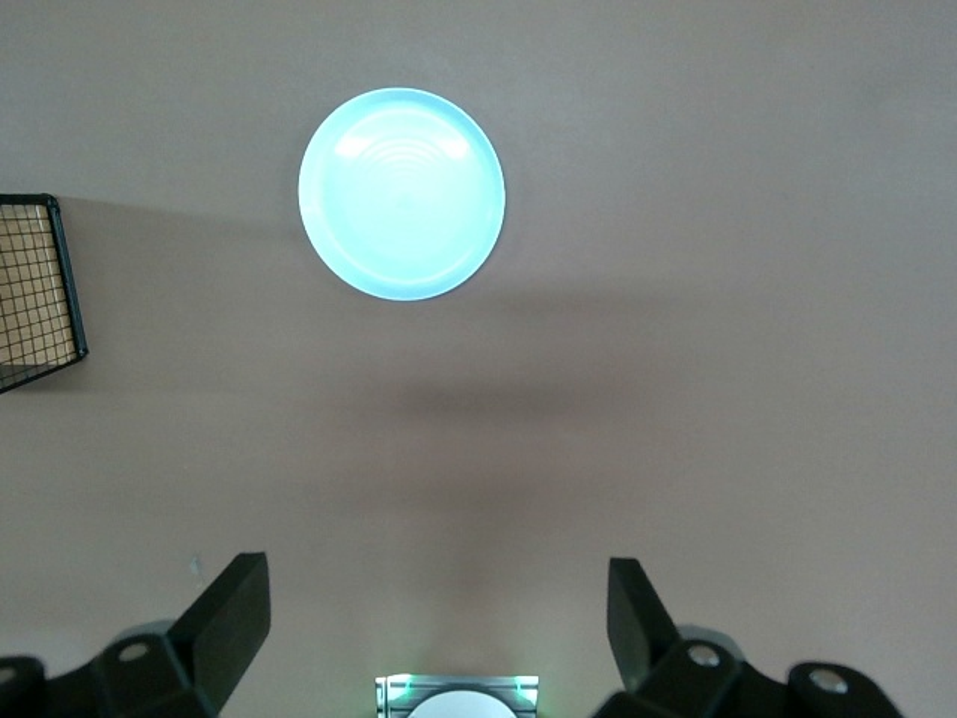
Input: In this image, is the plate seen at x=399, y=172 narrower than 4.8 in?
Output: No.
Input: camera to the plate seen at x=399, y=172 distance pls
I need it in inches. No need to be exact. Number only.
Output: 21
